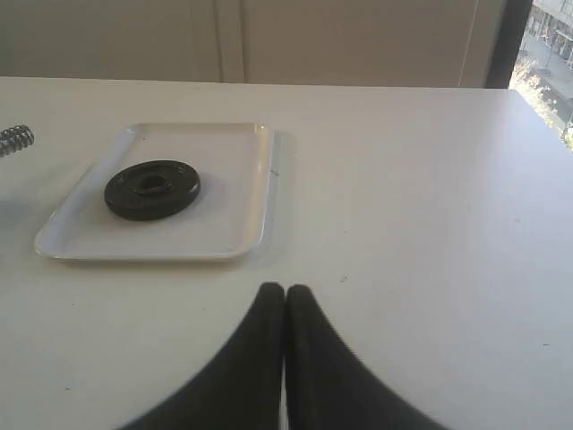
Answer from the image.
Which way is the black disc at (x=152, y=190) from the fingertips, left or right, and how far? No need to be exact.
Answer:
Looks like 12 cm to the left.
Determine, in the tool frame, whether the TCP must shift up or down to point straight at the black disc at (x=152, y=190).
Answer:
In the end effector's frame, pointing straight at the black disc at (x=152, y=190) requires the gripper to move down.
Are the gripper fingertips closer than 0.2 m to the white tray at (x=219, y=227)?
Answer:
No.
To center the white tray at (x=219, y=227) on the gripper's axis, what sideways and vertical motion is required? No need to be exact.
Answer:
Move the gripper 6 cm to the left and 9 cm down.
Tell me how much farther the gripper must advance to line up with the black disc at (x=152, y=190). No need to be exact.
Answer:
That'd be 29 cm.
